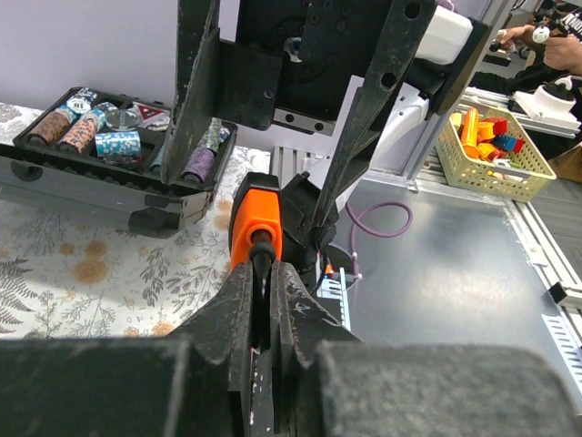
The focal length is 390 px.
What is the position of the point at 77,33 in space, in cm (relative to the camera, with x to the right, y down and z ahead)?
(-38.9, -33.7, 69.2)

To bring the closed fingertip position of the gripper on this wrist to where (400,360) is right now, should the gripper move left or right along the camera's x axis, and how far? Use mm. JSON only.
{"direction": "right", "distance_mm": 18}

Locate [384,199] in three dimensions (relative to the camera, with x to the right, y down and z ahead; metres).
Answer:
(0.185, -0.037, 0.793)

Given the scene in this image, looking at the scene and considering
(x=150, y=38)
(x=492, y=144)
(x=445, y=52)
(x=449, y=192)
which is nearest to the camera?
(x=445, y=52)

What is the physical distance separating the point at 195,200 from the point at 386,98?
35.3 centimetres

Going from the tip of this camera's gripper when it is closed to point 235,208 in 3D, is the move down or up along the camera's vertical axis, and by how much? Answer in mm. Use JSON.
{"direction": "up", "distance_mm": 25}

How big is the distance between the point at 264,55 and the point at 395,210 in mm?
596

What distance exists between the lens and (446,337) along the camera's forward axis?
0.580m

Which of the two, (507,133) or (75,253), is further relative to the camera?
(507,133)

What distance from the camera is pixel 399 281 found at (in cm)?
63.9

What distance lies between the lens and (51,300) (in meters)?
0.480

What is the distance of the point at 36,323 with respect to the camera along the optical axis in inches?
17.91

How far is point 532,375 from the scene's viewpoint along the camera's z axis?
0.033 m

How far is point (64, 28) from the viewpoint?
2.248 ft

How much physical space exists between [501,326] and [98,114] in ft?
2.493

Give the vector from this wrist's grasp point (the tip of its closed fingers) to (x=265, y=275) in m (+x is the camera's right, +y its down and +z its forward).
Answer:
(0.001, -0.002, -0.022)

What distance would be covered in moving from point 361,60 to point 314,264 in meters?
0.404

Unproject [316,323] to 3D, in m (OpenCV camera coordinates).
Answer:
(0.005, 0.023, 0.086)

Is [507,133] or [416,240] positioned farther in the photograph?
[507,133]

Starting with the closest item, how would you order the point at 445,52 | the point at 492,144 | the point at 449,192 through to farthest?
the point at 445,52, the point at 449,192, the point at 492,144

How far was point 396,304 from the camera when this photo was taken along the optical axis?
0.604 metres

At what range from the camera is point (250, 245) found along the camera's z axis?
0.154 metres

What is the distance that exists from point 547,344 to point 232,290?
0.675m

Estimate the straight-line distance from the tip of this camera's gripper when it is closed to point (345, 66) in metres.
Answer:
0.136

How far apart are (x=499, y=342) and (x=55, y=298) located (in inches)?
24.81

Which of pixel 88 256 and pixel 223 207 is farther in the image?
pixel 223 207

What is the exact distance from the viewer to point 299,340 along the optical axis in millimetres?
76
